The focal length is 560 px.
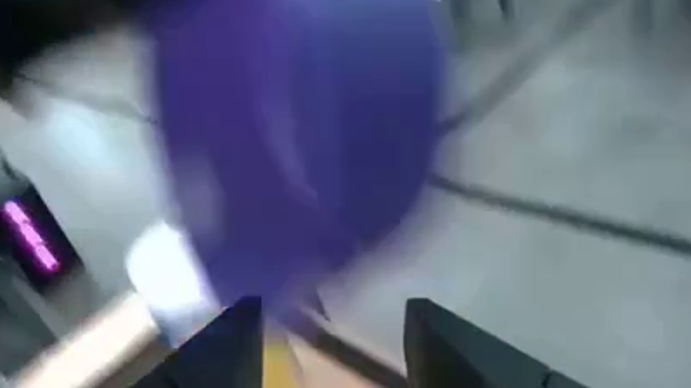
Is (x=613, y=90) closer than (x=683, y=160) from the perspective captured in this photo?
No

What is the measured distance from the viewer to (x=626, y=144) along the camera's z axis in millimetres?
2269

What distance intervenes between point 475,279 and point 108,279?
1496 mm

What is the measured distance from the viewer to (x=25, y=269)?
7.578ft

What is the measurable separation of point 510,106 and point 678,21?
3.200 feet

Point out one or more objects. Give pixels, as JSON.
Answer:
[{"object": "blue bowl", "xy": [298, 92]}]

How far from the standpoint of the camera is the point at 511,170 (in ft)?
7.589

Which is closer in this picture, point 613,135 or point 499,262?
point 499,262

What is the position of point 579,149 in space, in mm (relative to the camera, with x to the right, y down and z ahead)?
(903, -168, 2308)

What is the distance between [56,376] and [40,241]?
6.196 feet

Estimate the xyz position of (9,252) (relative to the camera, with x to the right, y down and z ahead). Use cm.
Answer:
(-144.5, 24.7, 226.4)

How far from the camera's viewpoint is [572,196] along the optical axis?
2103 millimetres

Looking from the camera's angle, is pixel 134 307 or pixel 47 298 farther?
pixel 47 298

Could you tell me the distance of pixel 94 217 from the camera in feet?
9.005

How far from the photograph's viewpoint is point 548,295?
175.9 centimetres

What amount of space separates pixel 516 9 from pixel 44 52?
3731 millimetres

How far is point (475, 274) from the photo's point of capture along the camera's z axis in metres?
1.899

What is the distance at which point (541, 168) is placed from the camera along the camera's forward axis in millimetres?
2278
